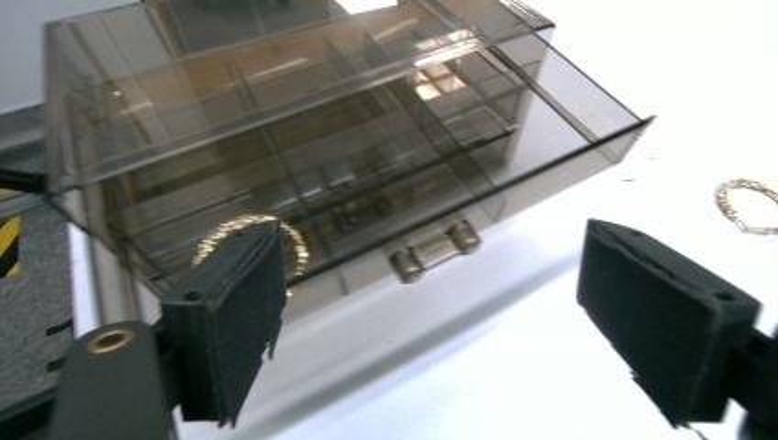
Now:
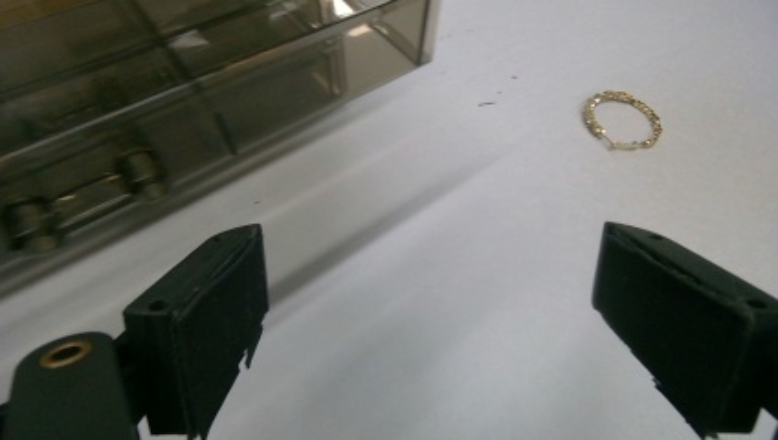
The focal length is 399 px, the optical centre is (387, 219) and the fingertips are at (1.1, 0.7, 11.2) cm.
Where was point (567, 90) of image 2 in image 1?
[703, 175]
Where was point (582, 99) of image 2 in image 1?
[717, 184]
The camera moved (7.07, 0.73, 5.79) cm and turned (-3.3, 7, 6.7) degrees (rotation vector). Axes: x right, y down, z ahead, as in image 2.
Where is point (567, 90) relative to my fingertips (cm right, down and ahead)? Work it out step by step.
In image 1: (703, 175)
Lens distortion: small
With the camera's turn undone = (703, 175) rotated by (3.3, -7, -6.7) degrees = (625, 125)
Parallax in x = 625 - 567 = 58 px
Pixels from centre = 625 - 387 = 238 px
Depth = (focal length * move right - pixels from centre * move ahead) / parallax = (399 * 7.07 - 238 * 5.79) / 58 = (2820.93 - 1378.02) / 58 = 1442.91 / 58 = 24.9 cm
Right of the camera = (x - centre x) * depth / focal length = (567 - 387) * 24.9 / 399 = 11.2 cm
Down from the camera = (y - centre y) * depth / focal length = (90 - 219) * 24.9 / 399 = -8.1 cm
Offset = (right, down, depth) - fingertips = (11.2, -8.1, 24.9) - (1.1, 0.7, 11.2) = (10.1, -8.8, 13.7) cm
Between the fingers? no
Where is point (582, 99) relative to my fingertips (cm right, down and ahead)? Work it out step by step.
In image 1: (717, 184)
Lens distortion: small
With the camera's turn undone = (717, 184) rotated by (3.3, -7, -6.7) degrees = (638, 132)
Parallax in x = 638 - 582 = 56 px
Pixels from centre = 638 - 387 = 251 px
Depth = (focal length * move right - pixels from centre * move ahead) / parallax = (399 * 7.07 - 251 * 5.79) / 56 = (2820.93 - 1453.29) / 56 = 1367.64 / 56 = 24.4 cm
Right of the camera = (x - centre x) * depth / focal length = (582 - 387) * 24.4 / 399 = 11.9 cm
Down from the camera = (y - centre y) * depth / focal length = (99 - 219) * 24.4 / 399 = -7.3 cm
Offset = (right, down, depth) - fingertips = (11.9, -7.3, 24.4) - (1.1, 0.7, 11.2) = (10.8, -8.0, 13.2) cm
Between the fingers? no
